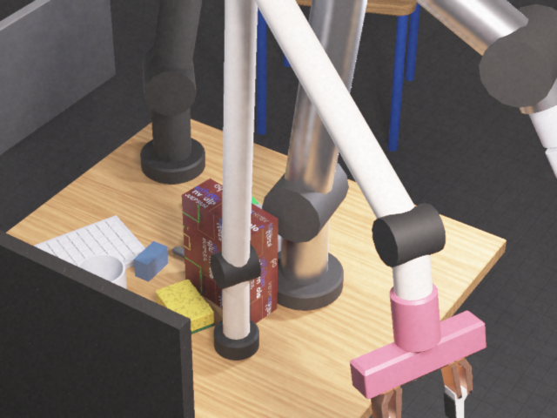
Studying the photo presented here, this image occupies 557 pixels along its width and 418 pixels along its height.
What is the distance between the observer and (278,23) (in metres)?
1.554

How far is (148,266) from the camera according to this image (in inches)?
86.85

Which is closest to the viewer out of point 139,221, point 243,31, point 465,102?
point 243,31

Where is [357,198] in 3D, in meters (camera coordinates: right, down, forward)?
(0.145, -0.018, 2.415)

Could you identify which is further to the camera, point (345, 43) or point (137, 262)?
point (137, 262)

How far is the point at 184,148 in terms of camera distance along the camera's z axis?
2.433 m

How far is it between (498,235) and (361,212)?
1.109 metres

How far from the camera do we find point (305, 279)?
2.162 meters

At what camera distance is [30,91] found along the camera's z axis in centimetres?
368.7

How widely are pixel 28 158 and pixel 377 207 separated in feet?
7.821

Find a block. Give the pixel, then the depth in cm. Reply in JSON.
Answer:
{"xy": [150, 261], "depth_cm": 220.9}

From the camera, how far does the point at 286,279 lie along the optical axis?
2179 mm

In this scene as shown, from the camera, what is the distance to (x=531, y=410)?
9.572 ft

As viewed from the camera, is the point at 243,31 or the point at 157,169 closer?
the point at 243,31

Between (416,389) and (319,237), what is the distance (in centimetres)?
95.5

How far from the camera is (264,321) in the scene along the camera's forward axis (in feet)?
7.052

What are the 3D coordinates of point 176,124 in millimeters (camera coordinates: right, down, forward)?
(-186, -153, 2392)

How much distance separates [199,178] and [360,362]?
105.2cm
